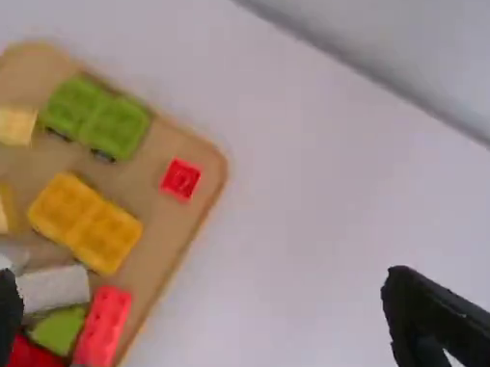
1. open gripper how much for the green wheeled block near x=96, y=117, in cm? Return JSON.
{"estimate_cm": 10.3}
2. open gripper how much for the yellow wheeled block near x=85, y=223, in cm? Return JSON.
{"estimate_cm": 5.4}
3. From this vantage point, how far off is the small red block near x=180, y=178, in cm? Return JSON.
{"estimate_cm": 37.0}
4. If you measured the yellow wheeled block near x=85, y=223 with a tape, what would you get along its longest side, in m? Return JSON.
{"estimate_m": 0.099}
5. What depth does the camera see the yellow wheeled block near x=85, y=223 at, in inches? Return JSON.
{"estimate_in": 13.5}
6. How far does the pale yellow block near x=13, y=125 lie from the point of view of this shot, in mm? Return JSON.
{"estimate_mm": 370}
